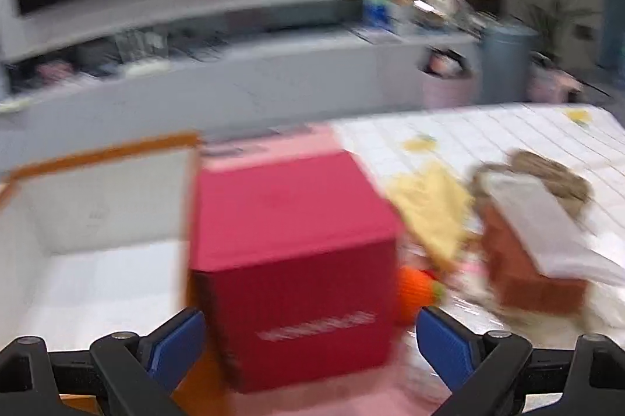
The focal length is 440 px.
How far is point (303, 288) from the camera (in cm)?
25.5
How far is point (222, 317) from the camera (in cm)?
25.2
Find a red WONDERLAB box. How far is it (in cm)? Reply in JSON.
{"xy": [293, 248], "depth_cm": 24.6}
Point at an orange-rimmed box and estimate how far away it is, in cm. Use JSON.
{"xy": [76, 253], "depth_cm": 44.4}
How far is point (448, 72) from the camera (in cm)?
150.1
